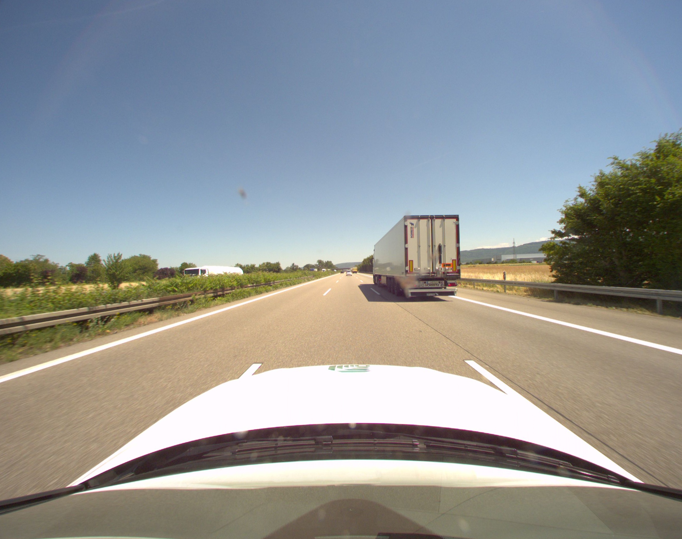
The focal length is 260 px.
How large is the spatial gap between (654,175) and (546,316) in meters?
7.64

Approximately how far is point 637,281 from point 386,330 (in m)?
11.9

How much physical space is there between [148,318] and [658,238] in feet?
61.0

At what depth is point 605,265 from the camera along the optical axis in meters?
11.6

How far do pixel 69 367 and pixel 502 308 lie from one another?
1163 cm

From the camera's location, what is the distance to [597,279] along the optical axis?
37.9 ft

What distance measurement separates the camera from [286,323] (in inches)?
294

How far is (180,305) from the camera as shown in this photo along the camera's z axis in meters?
9.59

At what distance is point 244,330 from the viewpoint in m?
6.71

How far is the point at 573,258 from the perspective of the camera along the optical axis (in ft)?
45.9

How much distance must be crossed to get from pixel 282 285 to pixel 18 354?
19348mm

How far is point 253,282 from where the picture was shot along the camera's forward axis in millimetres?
17640

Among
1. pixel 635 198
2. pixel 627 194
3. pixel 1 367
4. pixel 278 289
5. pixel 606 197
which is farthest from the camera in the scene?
pixel 278 289

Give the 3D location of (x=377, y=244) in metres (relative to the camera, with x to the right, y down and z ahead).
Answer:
(2.83, -2.11, 22.97)

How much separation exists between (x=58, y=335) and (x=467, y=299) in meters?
14.3

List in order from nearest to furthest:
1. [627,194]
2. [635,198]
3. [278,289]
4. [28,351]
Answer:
[28,351], [635,198], [627,194], [278,289]

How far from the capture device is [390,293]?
1628 centimetres

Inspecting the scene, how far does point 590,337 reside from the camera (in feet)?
18.2

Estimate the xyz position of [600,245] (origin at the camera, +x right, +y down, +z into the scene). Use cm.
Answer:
(1192, -105, 1192)

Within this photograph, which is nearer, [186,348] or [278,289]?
[186,348]

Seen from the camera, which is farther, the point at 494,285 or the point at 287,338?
the point at 494,285

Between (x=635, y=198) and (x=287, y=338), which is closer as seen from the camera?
(x=287, y=338)

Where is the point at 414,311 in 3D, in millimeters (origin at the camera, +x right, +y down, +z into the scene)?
(2451, 1550, 9181)
